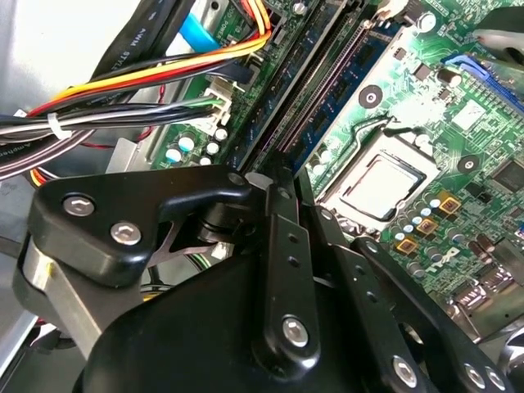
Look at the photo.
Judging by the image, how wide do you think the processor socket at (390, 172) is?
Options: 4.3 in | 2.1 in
2.1 in

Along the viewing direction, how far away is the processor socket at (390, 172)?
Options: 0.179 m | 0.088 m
0.179 m

